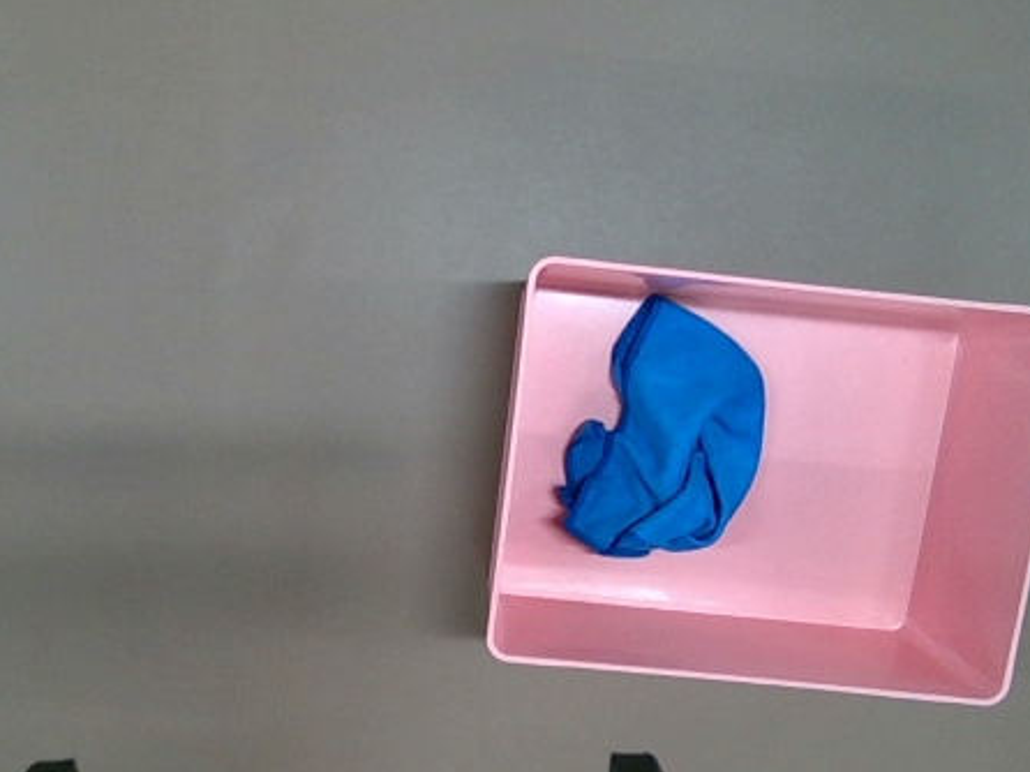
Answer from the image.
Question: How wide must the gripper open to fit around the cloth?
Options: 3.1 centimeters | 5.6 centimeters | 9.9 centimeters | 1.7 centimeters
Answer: 9.9 centimeters

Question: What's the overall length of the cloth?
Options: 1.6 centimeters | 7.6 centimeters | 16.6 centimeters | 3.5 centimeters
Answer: 16.6 centimeters

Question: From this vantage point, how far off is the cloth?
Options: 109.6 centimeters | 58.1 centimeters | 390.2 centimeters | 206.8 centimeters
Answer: 58.1 centimeters

